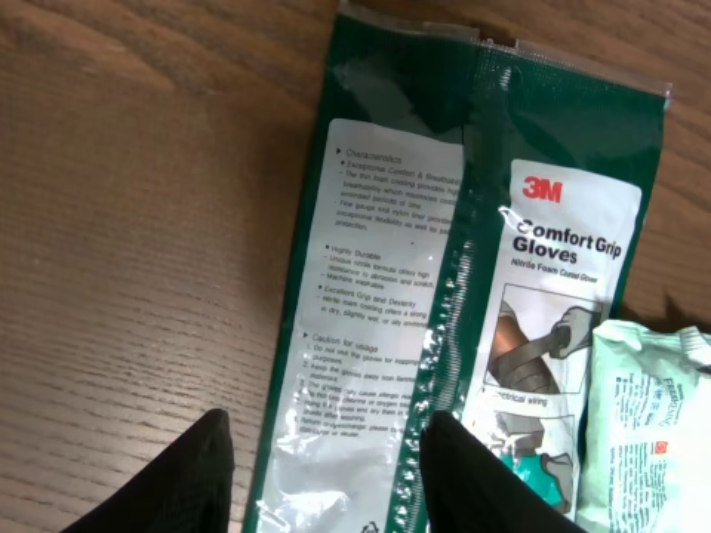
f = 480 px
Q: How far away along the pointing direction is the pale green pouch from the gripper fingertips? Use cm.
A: 6.2 centimetres
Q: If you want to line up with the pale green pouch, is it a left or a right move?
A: Right
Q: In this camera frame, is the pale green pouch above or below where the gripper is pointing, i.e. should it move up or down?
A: Down
